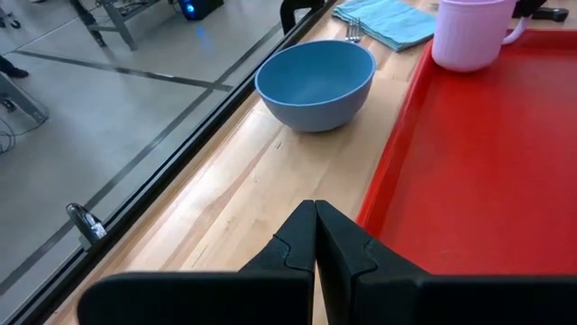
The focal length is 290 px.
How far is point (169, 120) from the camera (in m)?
2.130
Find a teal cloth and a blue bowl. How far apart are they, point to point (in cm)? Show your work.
Teal cloth: pixel (395, 23), depth ≈ 55.0 cm
Blue bowl: pixel (313, 79), depth ≈ 43.7 cm
Offset in the image plane ≈ 21.6 cm
Depth offset = 55.0 - 43.7 = 11.3 cm
Distance = √(offset in the image plane² + depth offset²) = √(21.6² + 11.3²) = 24.4 cm
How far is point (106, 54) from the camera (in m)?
3.274
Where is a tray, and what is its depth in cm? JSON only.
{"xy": [470, 208], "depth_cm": 28.1}
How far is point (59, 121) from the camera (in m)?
2.445
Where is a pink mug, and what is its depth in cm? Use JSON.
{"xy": [473, 21], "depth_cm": 35.6}
